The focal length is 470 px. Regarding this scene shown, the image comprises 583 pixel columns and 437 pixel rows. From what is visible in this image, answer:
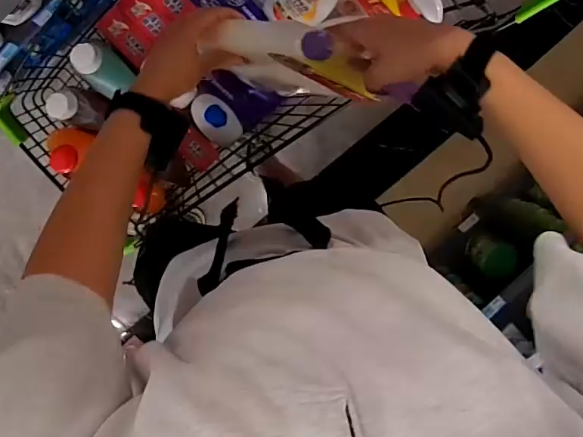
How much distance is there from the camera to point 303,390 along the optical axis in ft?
0.754

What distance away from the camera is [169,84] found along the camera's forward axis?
45.6 cm

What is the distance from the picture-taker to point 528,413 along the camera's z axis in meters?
0.203

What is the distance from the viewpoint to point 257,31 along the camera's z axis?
0.455m

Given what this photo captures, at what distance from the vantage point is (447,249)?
165.4 cm

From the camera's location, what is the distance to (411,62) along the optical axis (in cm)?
39.1

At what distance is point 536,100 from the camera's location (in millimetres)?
327

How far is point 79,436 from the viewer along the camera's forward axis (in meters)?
0.232

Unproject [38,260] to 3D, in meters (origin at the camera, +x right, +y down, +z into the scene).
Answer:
(-0.222, 0.038, 0.366)

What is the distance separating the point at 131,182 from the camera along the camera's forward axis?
0.423 metres
